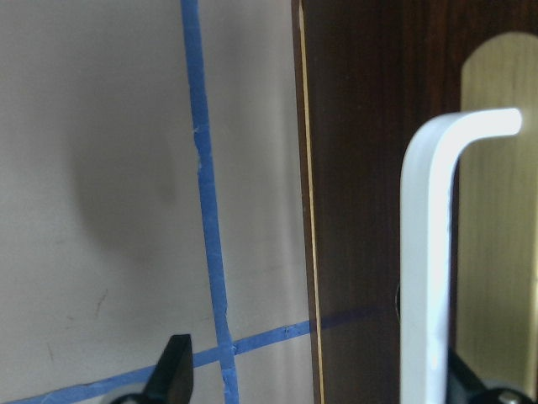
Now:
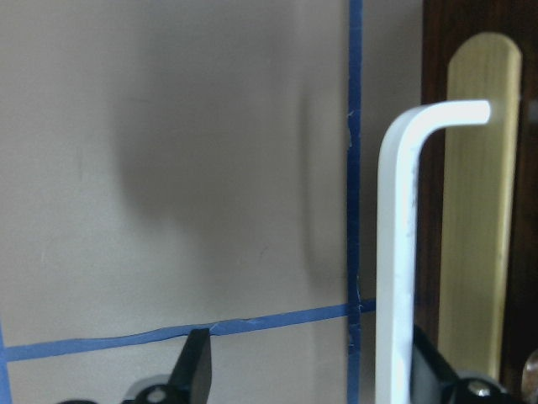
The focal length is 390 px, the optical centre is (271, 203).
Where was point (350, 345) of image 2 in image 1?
[225, 392]
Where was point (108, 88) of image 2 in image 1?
out of view
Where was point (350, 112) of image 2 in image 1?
[195, 127]
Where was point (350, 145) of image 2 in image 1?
[200, 166]
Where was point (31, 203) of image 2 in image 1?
out of view
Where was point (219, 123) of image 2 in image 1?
[18, 152]
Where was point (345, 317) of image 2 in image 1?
[215, 363]
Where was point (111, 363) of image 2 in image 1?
out of view
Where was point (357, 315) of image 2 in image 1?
[231, 358]
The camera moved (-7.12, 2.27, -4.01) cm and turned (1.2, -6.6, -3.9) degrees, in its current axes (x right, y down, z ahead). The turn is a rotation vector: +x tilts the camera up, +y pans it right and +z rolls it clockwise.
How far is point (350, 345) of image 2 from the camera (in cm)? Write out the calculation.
Same point in image 1: (225, 392)
Lens distortion: small
With the camera's turn undone = (225, 392) rotated by (-1.2, 6.6, 3.9) degrees = (257, 398)
Shift in x = 257 - 350 = -93 px
Pixels from centre = 257 - 271 = -14 px
Depth = (focal length * move right - pixels from centre * move ahead) / shift = (390 * (-7.12) - (-14) * (-4.01)) / (-93) = (-2776.8 - 56.14) / (-93) = -2832.94 / (-93) = 30.5 cm
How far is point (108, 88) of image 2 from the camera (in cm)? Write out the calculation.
Same point in image 1: out of view, so can't triangulate
Estimated depth ~ 23.7 cm
